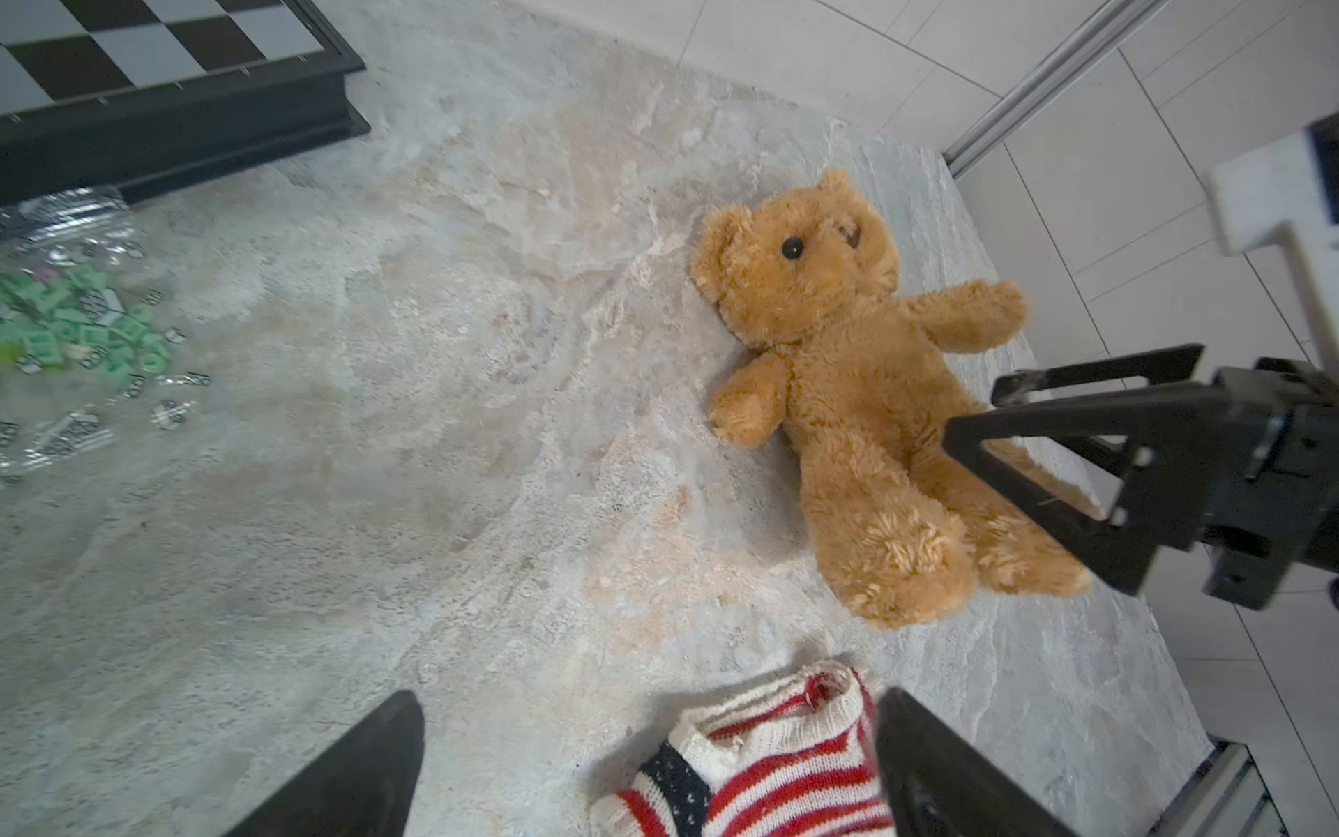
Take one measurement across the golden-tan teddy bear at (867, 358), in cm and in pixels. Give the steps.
Actual size ≈ 28.1 cm
Opposite edges: (825, 176), (929, 620)
Apparent size = √((929 - 825)² + (620 - 176)²) = 456 px
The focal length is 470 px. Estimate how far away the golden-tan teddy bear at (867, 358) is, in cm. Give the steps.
Distance from the camera = focal length × actual size / apparent size = 470 × 28.1 / 456 = 29.0 cm
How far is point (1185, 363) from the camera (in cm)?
21.7
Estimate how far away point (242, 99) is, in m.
0.222
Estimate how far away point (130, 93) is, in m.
0.198
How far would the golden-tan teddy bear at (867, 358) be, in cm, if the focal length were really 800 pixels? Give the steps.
Distance from the camera = focal length × actual size / apparent size = 800 × 28.1 / 456 = 49.3 cm
